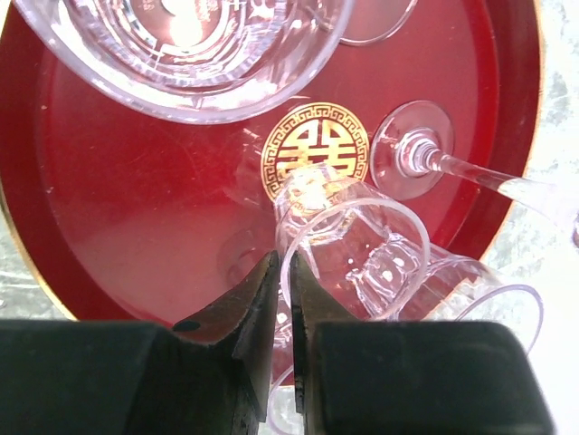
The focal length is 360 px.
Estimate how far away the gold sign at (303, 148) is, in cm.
22.1
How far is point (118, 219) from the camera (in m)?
0.183
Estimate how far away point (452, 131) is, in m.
0.239
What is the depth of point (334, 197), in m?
0.179
